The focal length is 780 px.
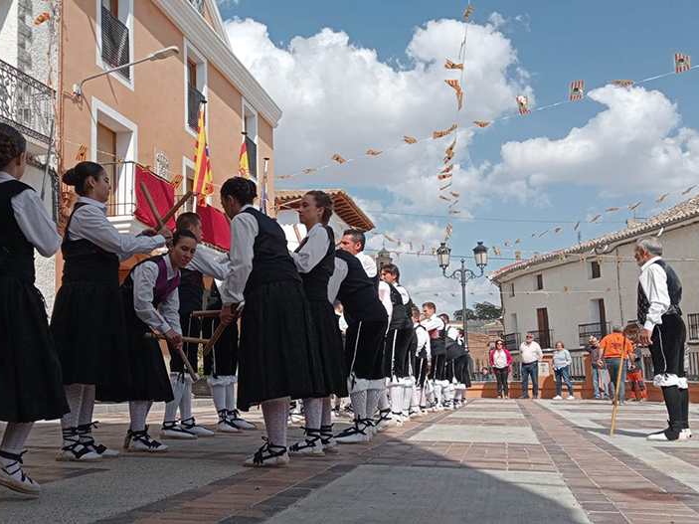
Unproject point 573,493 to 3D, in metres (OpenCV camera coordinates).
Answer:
(1.05, 1.09, 3.72)

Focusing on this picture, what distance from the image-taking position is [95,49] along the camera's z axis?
15270mm

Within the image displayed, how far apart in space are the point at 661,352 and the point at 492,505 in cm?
410

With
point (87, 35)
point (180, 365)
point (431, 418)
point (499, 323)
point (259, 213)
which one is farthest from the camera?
point (499, 323)

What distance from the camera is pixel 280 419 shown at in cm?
463

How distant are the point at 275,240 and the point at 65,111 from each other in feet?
35.5

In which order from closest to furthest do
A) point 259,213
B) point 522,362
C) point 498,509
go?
point 498,509 → point 259,213 → point 522,362

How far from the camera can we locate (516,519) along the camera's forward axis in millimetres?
3045

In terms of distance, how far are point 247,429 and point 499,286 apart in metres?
43.8

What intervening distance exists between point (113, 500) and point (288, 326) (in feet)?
5.34

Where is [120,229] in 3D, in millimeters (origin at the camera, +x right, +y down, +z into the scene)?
(-4418, -634, 15056)

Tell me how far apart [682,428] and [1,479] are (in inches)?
223

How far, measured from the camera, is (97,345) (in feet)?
15.3

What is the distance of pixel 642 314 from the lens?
22.5 ft

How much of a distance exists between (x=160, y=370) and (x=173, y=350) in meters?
0.94

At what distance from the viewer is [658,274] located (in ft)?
21.9

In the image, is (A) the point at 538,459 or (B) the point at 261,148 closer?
(A) the point at 538,459

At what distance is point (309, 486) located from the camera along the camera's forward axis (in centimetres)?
379

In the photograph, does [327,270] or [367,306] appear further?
[367,306]

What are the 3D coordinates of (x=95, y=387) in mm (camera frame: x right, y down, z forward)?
(-1592, 786, 4890)

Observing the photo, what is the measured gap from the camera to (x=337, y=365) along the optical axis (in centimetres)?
521

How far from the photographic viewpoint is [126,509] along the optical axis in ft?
10.2

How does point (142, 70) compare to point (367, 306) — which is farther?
point (142, 70)
